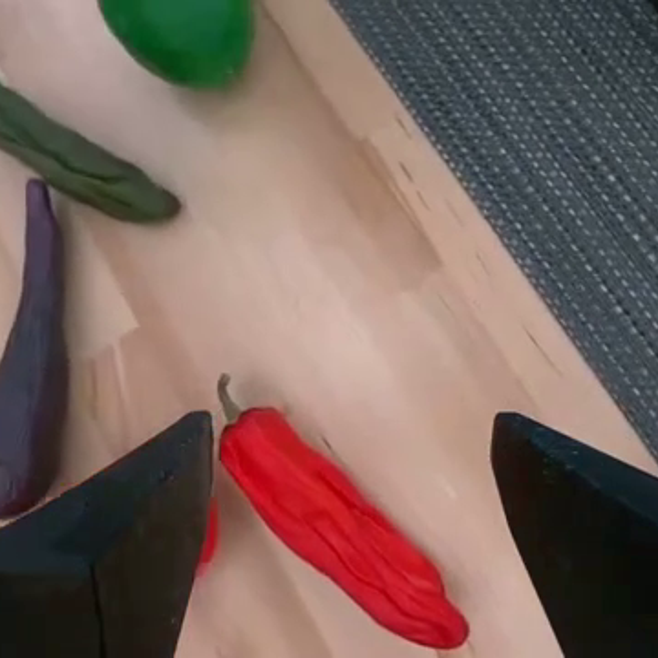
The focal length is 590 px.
Input: Facing the camera, which way do I nudge the dark eggplant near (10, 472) so it gets nearer the orange-red pepper near (311, 505), my left or right?
Output: Left
Input: If you stood in front of the camera looking at it, would the dark eggplant be on your right?
Output: Yes
